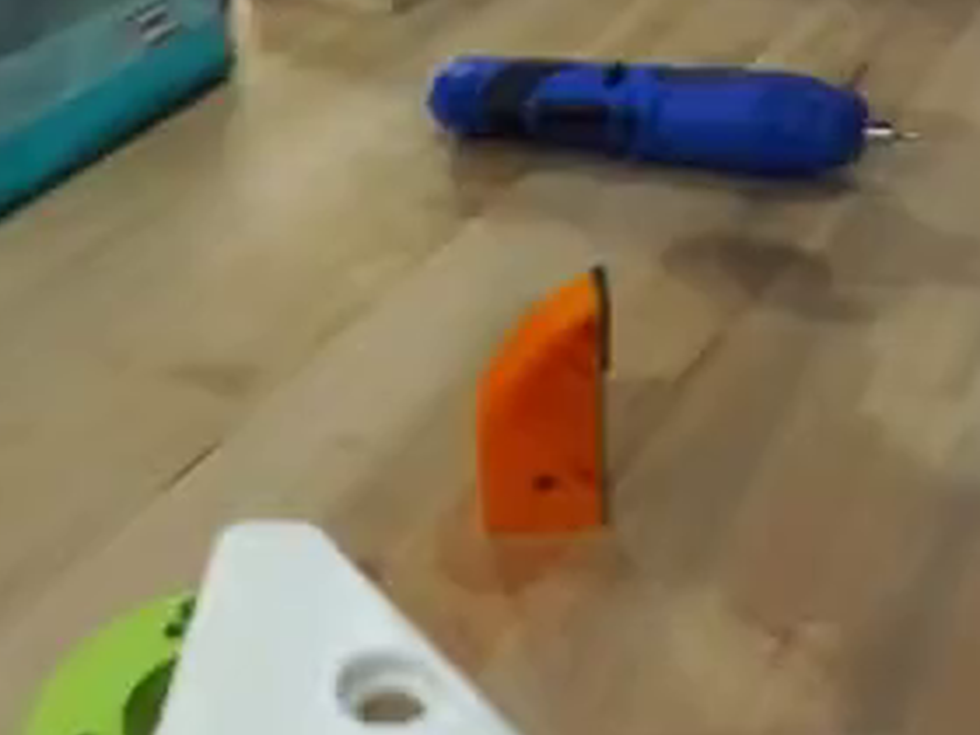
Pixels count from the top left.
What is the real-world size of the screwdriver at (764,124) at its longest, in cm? 22.6 cm
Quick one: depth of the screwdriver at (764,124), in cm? 56.9 cm
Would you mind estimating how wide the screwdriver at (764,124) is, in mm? 43 mm
